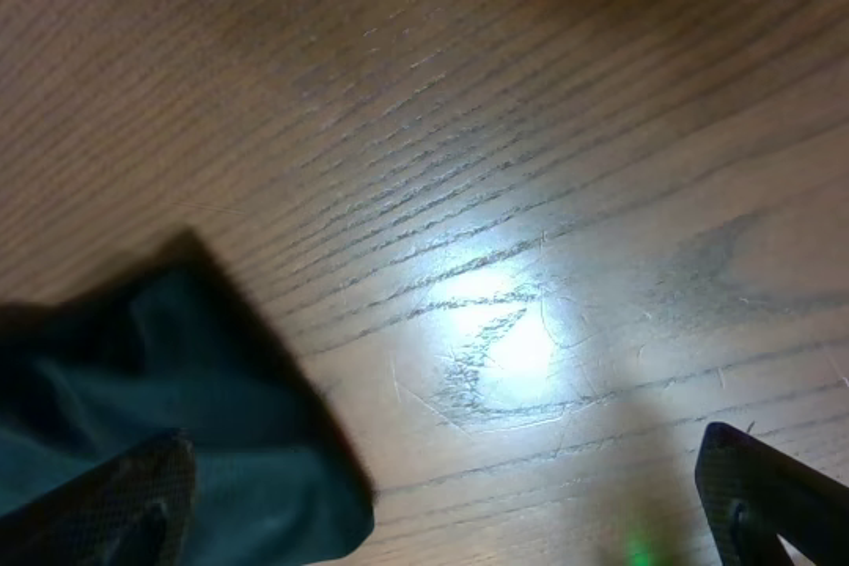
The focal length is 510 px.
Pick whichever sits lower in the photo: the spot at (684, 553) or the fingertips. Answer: The spot at (684, 553)
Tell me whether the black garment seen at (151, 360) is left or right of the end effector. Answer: Left
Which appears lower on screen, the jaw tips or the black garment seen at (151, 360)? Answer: The jaw tips
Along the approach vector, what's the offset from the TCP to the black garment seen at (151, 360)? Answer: 9.5cm
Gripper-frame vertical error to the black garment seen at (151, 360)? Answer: Down by 4.0cm
